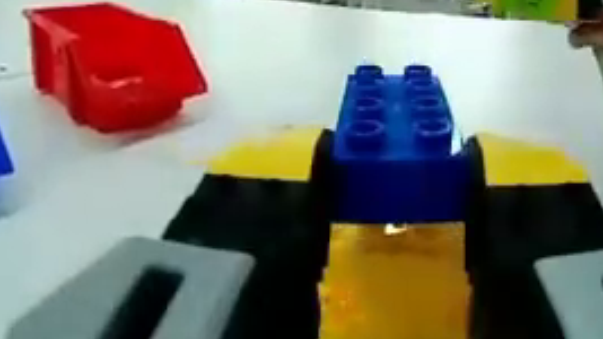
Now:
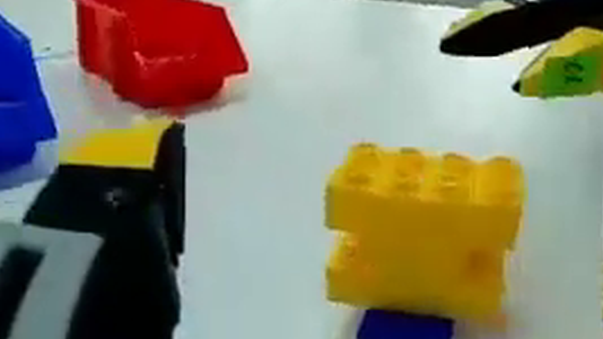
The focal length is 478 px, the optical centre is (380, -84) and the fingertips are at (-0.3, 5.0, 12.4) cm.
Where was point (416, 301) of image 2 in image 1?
out of view
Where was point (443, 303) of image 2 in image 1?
out of view
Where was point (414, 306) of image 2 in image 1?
out of view
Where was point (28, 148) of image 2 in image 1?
out of view
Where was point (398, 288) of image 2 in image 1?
[372, 328]
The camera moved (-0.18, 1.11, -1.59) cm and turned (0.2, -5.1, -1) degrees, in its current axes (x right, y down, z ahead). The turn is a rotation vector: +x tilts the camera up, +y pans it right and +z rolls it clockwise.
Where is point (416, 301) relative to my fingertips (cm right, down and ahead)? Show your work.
In image 1: out of view, so can't triangulate
Depth by eye ≈ 13.3 cm
Right of the camera ≈ 1.3 cm
Down from the camera ≈ 14.1 cm
From the fingertips = (right, down, depth) - fingertips = (1.3, 14.1, 13.3) - (-0.3, 5.0, 12.4) = (1.6, 9.1, 0.9) cm
If I closed now, would that point be between the fingertips? no
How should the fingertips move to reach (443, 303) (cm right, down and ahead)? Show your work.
In image 1: out of view, so can't triangulate
Depth by eye ≈ 13.2 cm
Right of the camera ≈ 2.3 cm
Down from the camera ≈ 14.2 cm
From the fingertips = (right, down, depth) - fingertips = (2.3, 14.2, 13.2) - (-0.3, 5.0, 12.4) = (2.6, 9.2, 0.8) cm
If I closed now, would that point be between the fingertips? no
